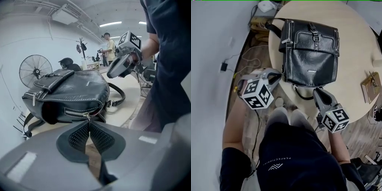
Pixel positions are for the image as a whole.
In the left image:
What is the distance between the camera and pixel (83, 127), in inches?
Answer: That's 3.4 in.
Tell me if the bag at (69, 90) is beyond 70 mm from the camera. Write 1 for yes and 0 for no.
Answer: 1
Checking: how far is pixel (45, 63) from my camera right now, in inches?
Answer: Looks like 36.1 in.
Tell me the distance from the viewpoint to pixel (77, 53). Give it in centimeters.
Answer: It's roughly 195.5 cm from the lens.
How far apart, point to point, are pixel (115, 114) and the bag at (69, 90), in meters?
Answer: 0.156 m or so.
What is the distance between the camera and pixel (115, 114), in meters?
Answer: About 0.173 m from the camera.
